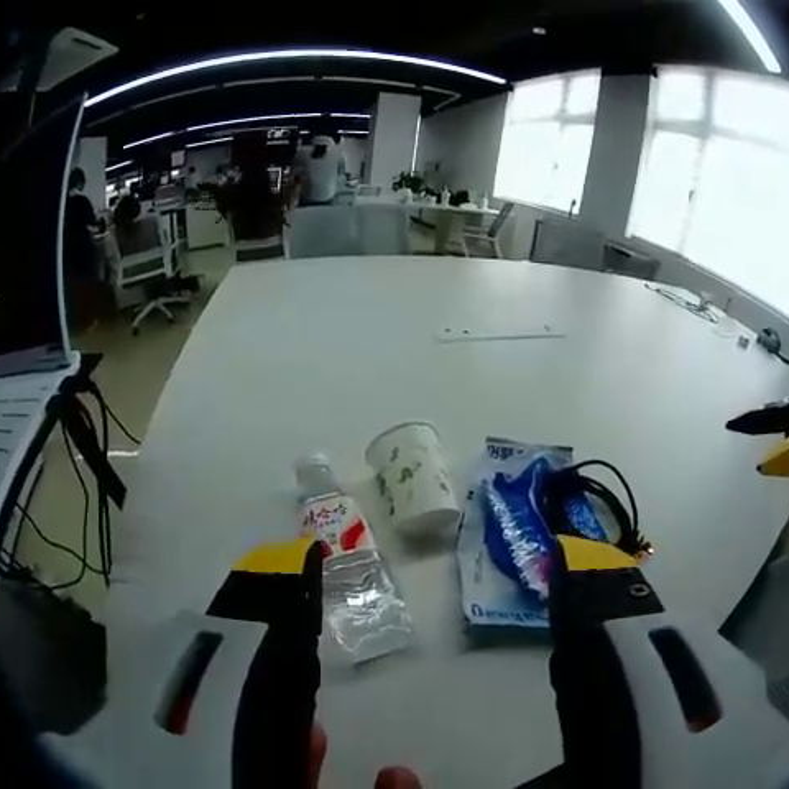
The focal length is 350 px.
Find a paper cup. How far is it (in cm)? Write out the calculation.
Pixel: (405, 459)
Edge pixels: (380, 491), (445, 469)
Span in the image = sqrt((445 - 380)**2 + (491 - 469)**2) = 69 px
Actual span ~ 5.6 cm
Distance from the camera = focal length * actual span / span in the image = 350 * 5.6 / 69 = 28.4 cm
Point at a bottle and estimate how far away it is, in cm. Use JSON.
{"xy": [365, 612], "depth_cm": 20.9}
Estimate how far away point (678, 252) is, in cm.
212.2
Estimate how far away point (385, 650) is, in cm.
19.1
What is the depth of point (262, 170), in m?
1.788
